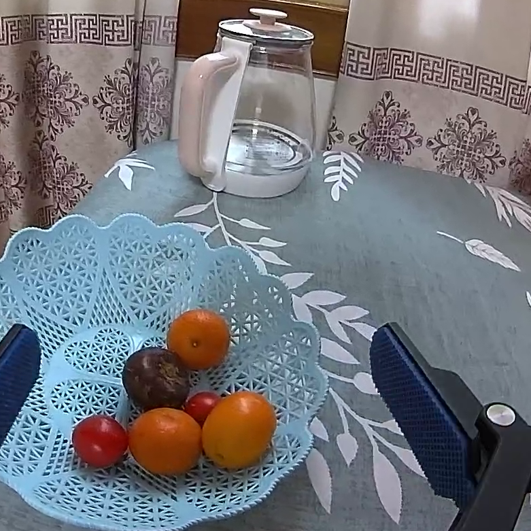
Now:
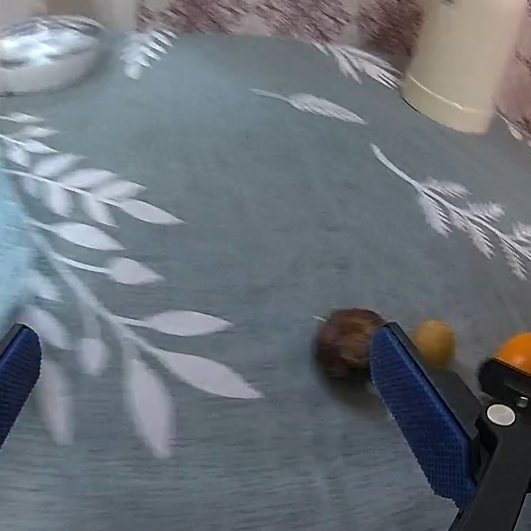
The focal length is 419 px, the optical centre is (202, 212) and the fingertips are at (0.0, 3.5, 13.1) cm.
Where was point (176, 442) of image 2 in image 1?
[403, 512]
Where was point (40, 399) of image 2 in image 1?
[310, 478]
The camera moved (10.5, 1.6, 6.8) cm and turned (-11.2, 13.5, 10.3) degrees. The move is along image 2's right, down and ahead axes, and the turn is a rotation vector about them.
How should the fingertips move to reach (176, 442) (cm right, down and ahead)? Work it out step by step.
In image 1: (403, 512)
Lens distortion: too large to triangulate
Depth ≈ 15.8 cm
Right of the camera ≈ -1.1 cm
Down from the camera ≈ 9.7 cm
Offset = (right, down, depth) - fingertips = (-1.1, 9.7, 15.8) - (0.0, 3.5, 13.1) = (-1.1, 6.2, 2.7) cm
If I closed now, would that point be between the fingertips? no
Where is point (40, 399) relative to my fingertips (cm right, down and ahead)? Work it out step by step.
In image 1: (310, 478)
Lens distortion: too large to triangulate
Depth ≈ 16.7 cm
Right of the camera ≈ -7.4 cm
Down from the camera ≈ 8.5 cm
Offset = (right, down, depth) - fingertips = (-7.4, 8.5, 16.7) - (0.0, 3.5, 13.1) = (-7.4, 5.0, 3.6) cm
If I closed now, would that point be between the fingertips? no
